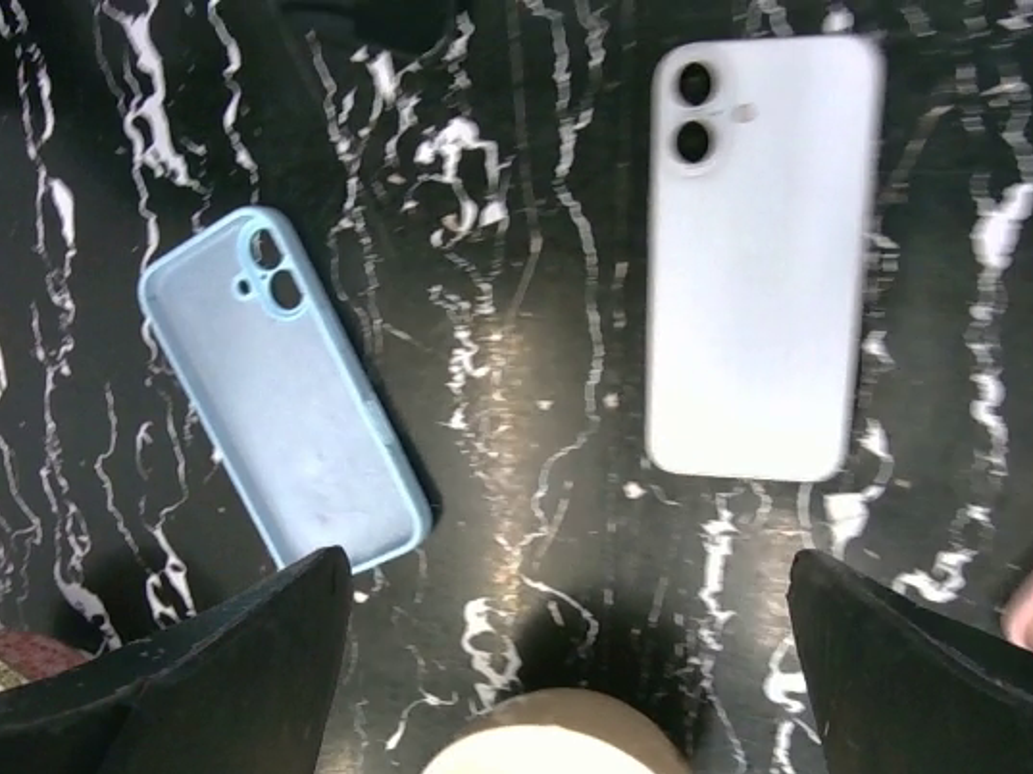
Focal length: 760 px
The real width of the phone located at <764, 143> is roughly 71 millimetres.
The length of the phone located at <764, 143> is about 145 millimetres.
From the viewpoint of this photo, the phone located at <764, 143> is 247 millimetres away.
